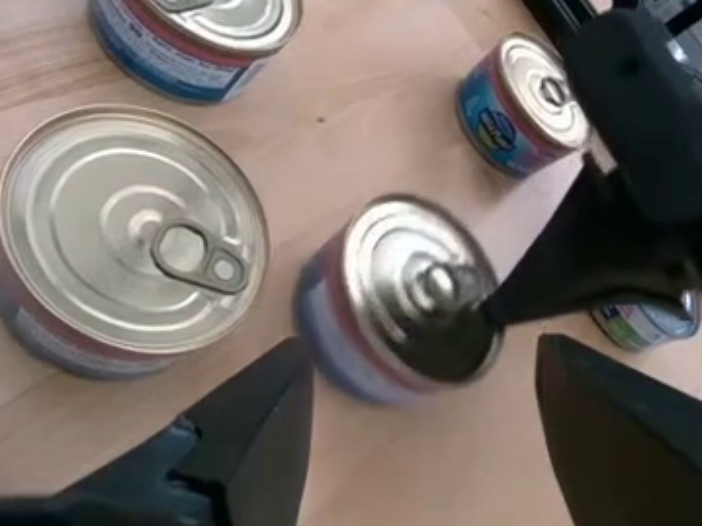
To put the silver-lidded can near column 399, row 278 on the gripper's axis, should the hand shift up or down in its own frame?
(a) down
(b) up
(a)
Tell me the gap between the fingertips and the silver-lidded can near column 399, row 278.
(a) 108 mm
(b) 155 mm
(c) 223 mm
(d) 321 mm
(b)
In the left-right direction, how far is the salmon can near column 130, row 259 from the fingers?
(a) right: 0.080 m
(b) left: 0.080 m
(b)
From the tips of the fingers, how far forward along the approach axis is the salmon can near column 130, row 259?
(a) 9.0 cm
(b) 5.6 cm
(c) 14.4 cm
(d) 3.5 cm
(a)
